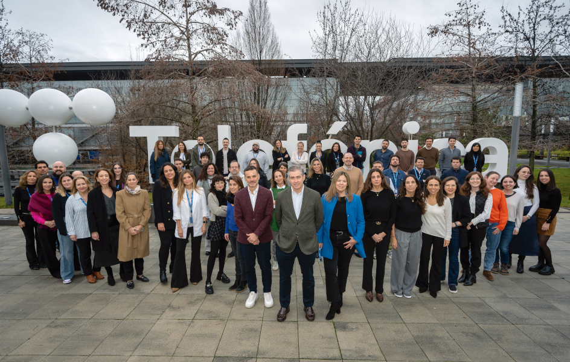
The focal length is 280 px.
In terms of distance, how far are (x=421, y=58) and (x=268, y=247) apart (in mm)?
11533

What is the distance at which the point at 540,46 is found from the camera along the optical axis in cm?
1124

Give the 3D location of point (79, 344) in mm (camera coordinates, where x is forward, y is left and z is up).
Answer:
(3217, 2335, -1855)

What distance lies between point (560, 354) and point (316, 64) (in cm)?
1204

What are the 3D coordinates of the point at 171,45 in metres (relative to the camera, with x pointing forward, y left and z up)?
(12.52, 5.03, 5.99)

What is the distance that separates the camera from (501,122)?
44.7 feet

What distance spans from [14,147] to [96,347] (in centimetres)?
1798

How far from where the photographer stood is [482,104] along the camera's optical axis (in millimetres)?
12883

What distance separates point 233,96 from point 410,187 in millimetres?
10000

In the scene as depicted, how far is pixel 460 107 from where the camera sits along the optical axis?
43.8ft

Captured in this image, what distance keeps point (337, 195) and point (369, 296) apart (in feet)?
5.56

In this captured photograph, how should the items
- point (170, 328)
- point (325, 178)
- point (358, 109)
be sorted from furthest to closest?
point (358, 109) → point (325, 178) → point (170, 328)

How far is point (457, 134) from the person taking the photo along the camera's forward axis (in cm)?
1466

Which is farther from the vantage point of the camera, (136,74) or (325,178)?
(136,74)

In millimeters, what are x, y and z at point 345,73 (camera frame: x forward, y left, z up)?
(11109, -2380, 4204)

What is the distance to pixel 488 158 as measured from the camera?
9594 millimetres

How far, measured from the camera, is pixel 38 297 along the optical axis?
14.3ft

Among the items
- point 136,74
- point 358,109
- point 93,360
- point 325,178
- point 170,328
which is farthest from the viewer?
point 136,74

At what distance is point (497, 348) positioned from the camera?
3.11 meters

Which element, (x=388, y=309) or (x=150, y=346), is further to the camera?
(x=388, y=309)

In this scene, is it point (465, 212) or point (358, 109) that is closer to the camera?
point (465, 212)

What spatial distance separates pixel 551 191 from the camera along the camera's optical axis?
4969mm

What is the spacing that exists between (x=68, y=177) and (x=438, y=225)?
19.2 feet
